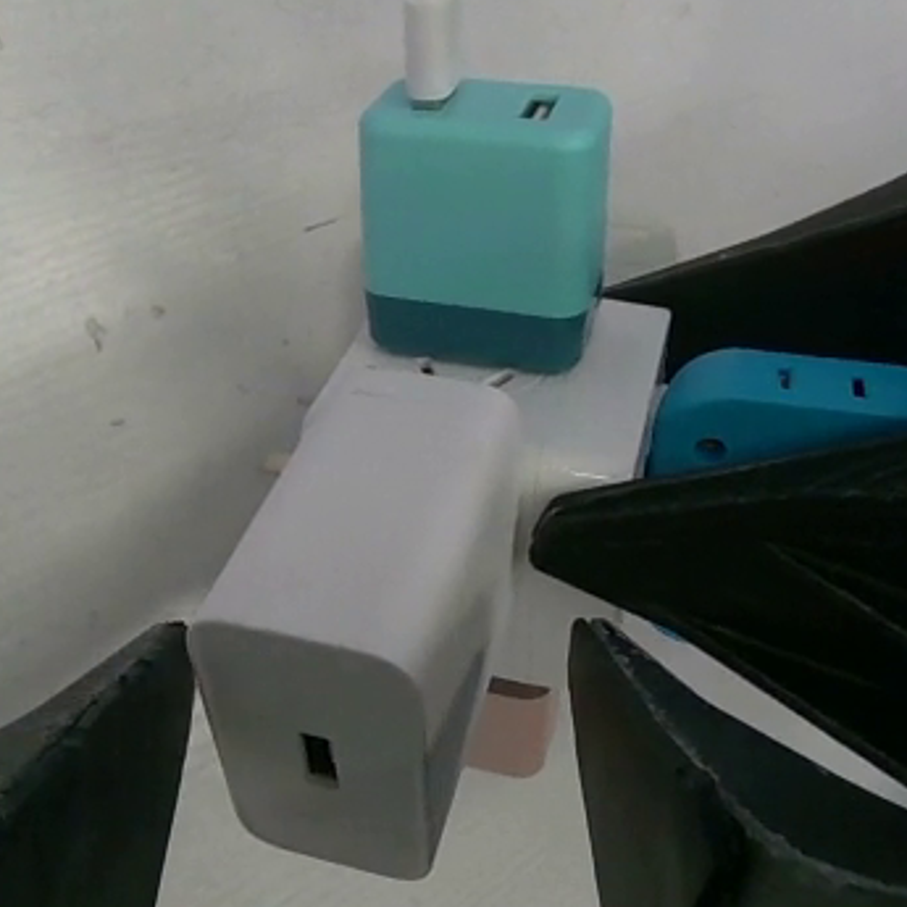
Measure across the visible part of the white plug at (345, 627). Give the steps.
Real size ≈ 7.2 cm
Opposite edges: (284, 845), (418, 375)
Size in the image = sqrt((418 - 284)^2 + (845 - 375)^2) = 489 px
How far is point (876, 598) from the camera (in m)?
0.153
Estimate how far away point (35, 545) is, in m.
0.218
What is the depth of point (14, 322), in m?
0.217
